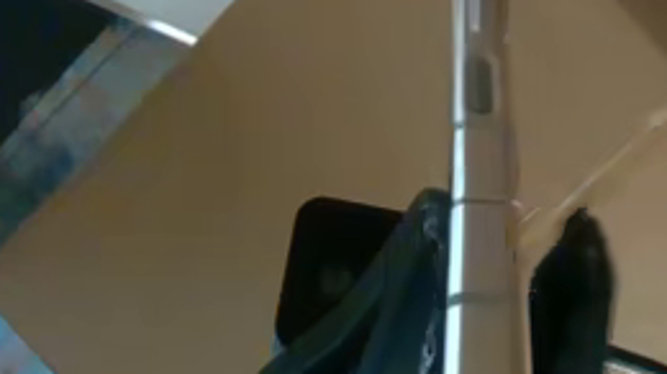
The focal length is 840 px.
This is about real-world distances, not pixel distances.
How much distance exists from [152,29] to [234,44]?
10.9 cm

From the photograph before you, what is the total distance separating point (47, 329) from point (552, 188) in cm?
61.2

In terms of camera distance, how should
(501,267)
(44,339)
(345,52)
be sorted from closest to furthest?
(501,267) → (345,52) → (44,339)

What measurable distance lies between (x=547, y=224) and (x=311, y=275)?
0.69 m

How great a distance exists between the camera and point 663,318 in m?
0.82

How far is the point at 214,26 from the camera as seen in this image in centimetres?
97.5

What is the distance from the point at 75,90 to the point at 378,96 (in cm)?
40.3

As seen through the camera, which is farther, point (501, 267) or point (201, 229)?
point (201, 229)

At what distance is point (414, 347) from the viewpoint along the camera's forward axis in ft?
0.34

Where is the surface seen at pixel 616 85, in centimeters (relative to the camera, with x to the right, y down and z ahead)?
(29.5, -10.7, 84.2)

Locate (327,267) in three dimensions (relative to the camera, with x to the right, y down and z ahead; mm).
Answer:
(-1, 20, 209)

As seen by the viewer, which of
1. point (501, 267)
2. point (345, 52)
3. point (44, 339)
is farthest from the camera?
point (44, 339)

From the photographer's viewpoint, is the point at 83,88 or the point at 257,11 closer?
the point at 257,11

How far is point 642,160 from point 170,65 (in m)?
0.55

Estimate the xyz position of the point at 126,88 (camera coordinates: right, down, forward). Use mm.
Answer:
(-230, -111, 1040)

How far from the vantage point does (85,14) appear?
1.01 m

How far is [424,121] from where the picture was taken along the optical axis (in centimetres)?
89.8

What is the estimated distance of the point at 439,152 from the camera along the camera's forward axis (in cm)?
89.3

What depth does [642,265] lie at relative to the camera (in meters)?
0.83

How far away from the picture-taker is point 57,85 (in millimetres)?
1135

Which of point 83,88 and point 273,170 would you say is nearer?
point 273,170

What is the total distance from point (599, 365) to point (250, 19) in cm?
88.7

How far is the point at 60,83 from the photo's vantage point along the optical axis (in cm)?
113.4
